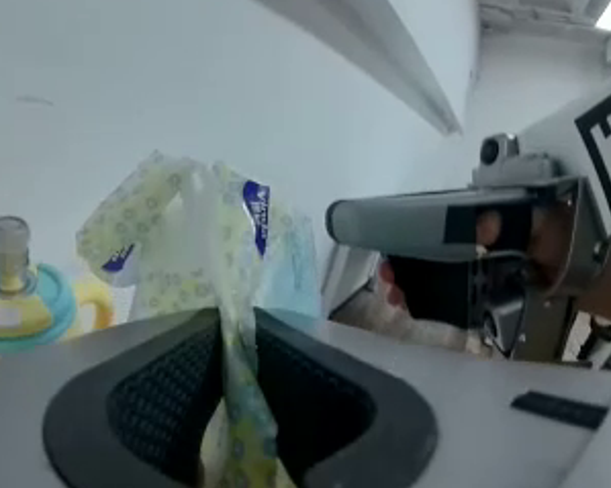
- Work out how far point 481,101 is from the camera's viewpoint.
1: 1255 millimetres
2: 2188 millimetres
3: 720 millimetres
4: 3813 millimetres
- 4
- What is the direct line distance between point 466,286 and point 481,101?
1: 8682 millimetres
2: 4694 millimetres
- 2
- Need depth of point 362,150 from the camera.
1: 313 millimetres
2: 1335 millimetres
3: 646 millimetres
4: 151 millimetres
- 2
